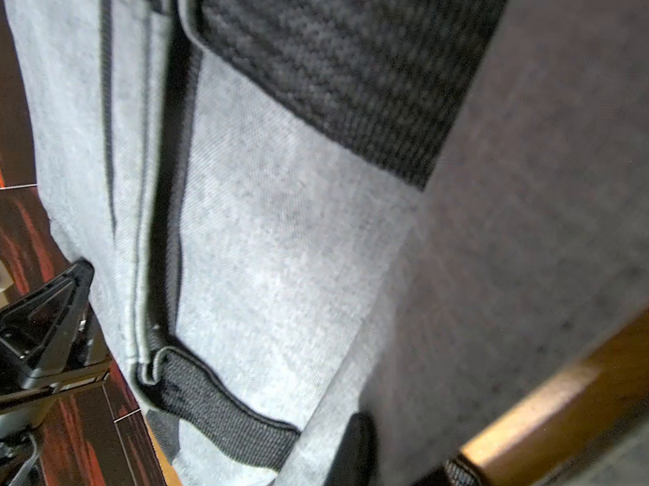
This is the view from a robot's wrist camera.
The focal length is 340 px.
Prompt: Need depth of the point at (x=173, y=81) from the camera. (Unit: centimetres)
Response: 8.8 centimetres.

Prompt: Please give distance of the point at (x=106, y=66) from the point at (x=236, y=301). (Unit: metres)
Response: 0.073 metres.

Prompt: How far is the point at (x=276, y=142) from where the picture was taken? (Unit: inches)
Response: 3.2 inches.

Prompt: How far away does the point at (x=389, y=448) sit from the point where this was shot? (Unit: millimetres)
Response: 83 millimetres.

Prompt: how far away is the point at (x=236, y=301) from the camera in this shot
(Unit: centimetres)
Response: 11.5 centimetres.

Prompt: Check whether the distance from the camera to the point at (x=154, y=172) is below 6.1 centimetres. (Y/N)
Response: N.

